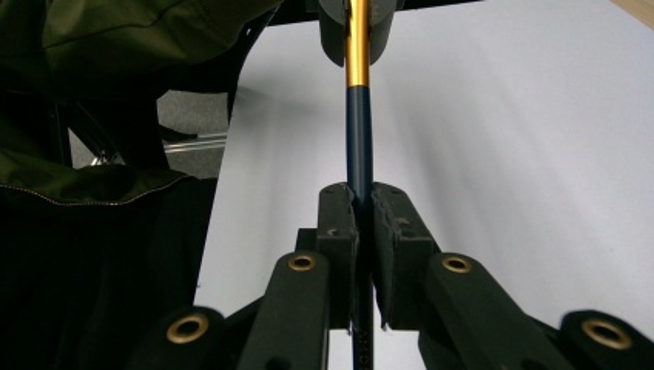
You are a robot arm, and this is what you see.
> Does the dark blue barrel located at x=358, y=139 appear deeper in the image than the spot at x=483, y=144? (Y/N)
N.
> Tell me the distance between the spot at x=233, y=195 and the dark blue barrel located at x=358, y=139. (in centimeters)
Roughly 22.2 centimeters.
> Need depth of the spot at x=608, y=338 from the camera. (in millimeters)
Roughly 52 millimeters.
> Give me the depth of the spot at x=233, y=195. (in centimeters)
Roughly 30.5 centimeters.
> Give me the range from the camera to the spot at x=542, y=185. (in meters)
Roughly 0.274 meters.
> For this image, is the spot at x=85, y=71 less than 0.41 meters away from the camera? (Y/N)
Y.
